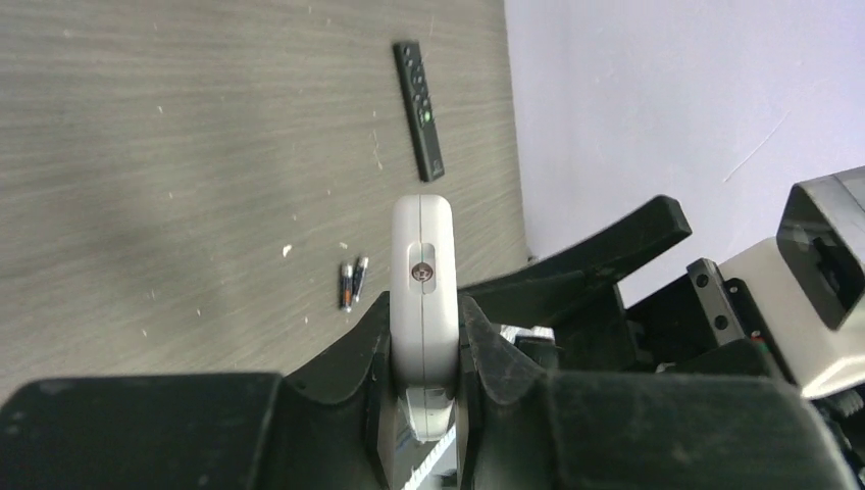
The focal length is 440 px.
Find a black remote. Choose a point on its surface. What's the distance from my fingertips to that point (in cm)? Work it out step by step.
Where the fingertips would meet: at (423, 300), depth ≈ 14.9 cm
Black remote: at (406, 50), depth ≈ 46.2 cm
Forward = object depth − fingertip depth = 46.2 − 14.9 = 31.3 cm
Right of the fingertips ≈ -2.4 cm
Down from the fingertips ≈ -22.4 cm
Straight-line distance = √(forward² + right² + down²) = √(31.3² + (-2.4)² + (-22.4)²) = 38.6 cm
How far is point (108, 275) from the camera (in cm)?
24.8
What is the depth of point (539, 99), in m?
0.737
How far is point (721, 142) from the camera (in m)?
0.632
